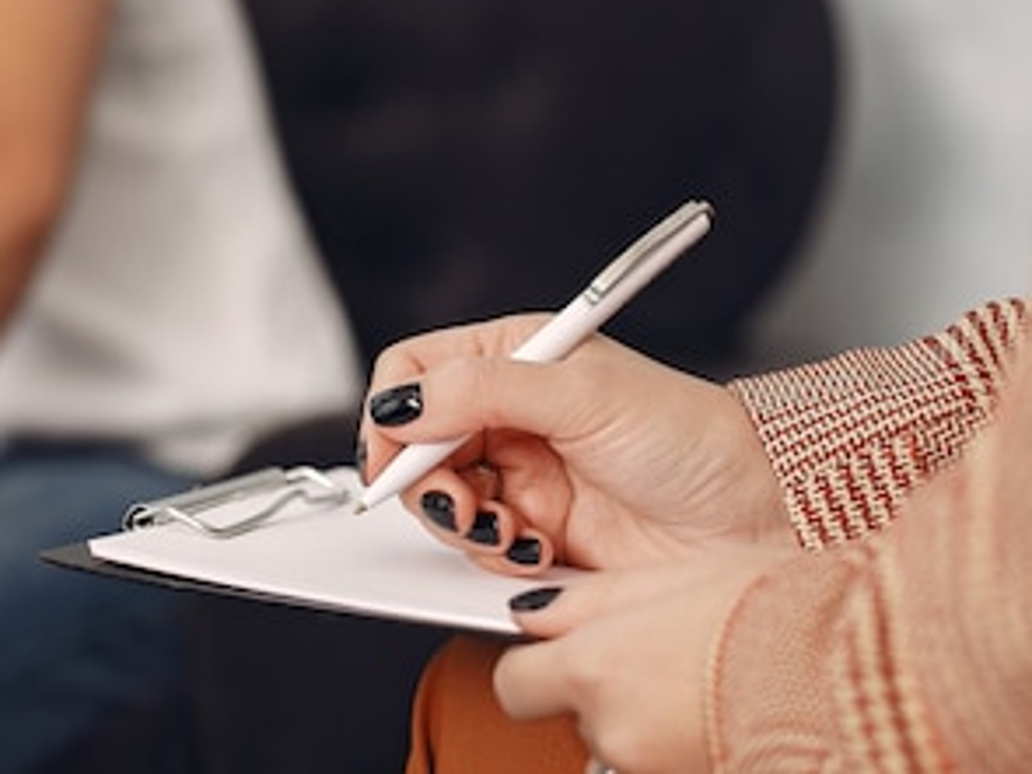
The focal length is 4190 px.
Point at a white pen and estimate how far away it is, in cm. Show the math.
Pixel: (564, 330)
Endpoints: (355, 513), (708, 204)
Size in pixels = √((708 − 355)² + (513 − 204)²) = 469 px
True size ≈ 13.6 cm
Depth = focal length × true size / size in pixels = 4190 × 13.6 / 469 = 121.5 cm
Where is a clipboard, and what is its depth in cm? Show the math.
Pixel: (302, 551)
Endpoints: (50, 551), (568, 579)
Size in pixels = √((568 − 50)² + (579 − 551)²) = 519 px
True size ≈ 14.8 cm
Depth = focal length × true size / size in pixels = 4190 × 14.8 / 519 = 119.5 cm
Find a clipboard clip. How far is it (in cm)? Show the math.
Pixel: (239, 492)
Endpoints: (124, 520), (344, 485)
Size in pixels = √((344 − 124)² + (520 − 485)²) = 223 px
True size ≈ 6.9 cm
Depth = focal length × true size / size in pixels = 4190 × 6.9 / 223 = 129.6 cm
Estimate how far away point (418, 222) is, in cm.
229.4
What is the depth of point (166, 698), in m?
1.916
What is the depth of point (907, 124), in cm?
225.6
